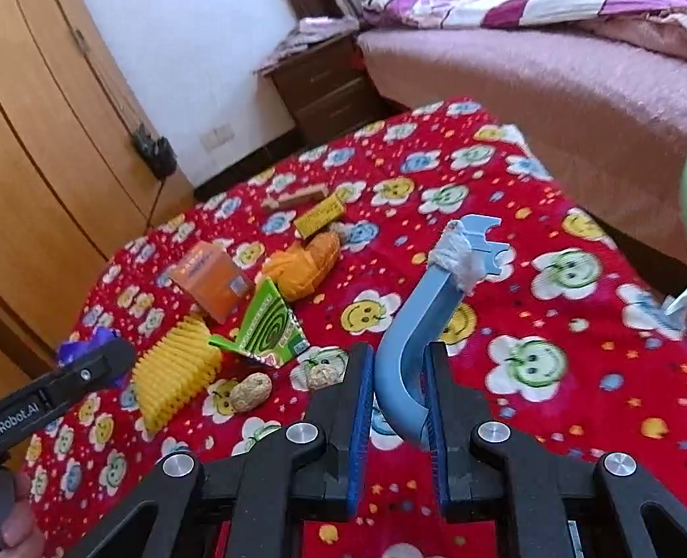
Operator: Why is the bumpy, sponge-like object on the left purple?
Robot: It's actually yellow, not purple.
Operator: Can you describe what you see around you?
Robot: I'm in what looks like a bedroom, facing a surface covered with a bright red patterned cloth, with a bed, a dark nightstand and wooden doors behind it. Several small items lie on the cloth, including a yellow bumpy sponge-like object, a green packet and some orange items. My gripper is at the bottom of the view, with a curved blue object at its jaws.
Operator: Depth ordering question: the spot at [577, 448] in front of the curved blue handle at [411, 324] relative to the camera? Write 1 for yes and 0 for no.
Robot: 0
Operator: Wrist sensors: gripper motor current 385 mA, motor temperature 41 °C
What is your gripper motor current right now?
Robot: 385 mA
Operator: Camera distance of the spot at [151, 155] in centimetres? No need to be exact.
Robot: Approximately 154 centimeters
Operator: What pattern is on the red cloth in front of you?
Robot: Flowers with smiley faces
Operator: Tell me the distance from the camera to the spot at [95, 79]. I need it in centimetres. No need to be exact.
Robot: Approximately 129 centimeters
